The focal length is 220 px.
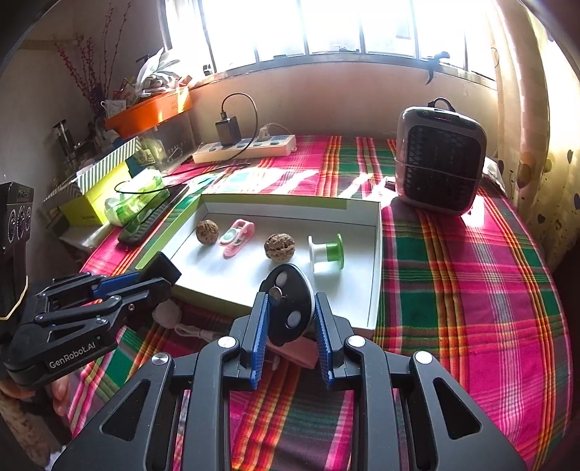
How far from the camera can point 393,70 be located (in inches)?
14.33

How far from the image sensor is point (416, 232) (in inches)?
9.18

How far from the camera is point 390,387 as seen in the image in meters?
0.053

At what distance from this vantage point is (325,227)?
257 millimetres

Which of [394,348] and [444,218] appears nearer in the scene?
[394,348]

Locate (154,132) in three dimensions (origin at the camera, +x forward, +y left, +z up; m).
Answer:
(0.468, 0.361, 0.299)

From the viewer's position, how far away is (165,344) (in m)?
0.177

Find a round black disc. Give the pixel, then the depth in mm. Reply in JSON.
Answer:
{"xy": [288, 304], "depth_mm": 116}

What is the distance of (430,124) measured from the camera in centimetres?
18.3

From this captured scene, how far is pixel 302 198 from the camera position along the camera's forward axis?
253mm

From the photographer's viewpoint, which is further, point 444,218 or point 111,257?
point 111,257

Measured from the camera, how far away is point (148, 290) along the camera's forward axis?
13.5cm

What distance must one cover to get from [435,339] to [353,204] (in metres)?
0.162

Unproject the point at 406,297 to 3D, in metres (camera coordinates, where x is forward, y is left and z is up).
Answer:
(0.178, -0.107, -0.050)

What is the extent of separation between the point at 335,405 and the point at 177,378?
119 millimetres

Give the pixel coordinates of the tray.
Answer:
(376, 274)

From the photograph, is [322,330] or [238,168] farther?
[238,168]

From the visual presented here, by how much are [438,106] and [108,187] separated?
810 mm

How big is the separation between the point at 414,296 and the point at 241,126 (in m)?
0.617
